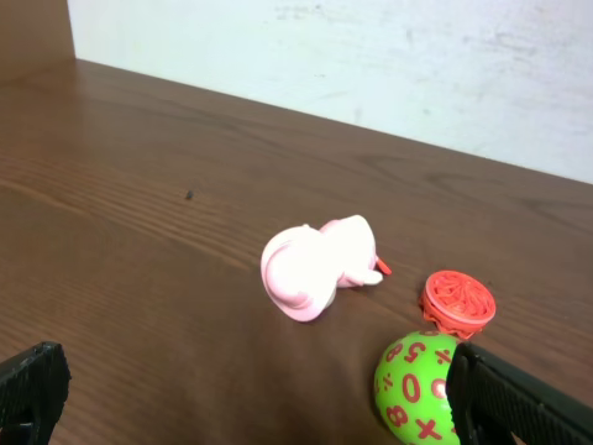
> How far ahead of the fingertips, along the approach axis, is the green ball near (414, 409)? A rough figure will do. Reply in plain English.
Moving straight along its axis, the tool tip reaches the level of the green ball near (414, 409) after 3 inches.
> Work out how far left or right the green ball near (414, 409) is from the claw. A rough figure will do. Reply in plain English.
Compared with the fingertips, the green ball near (414, 409) sits off to the side by 3 inches to the right.
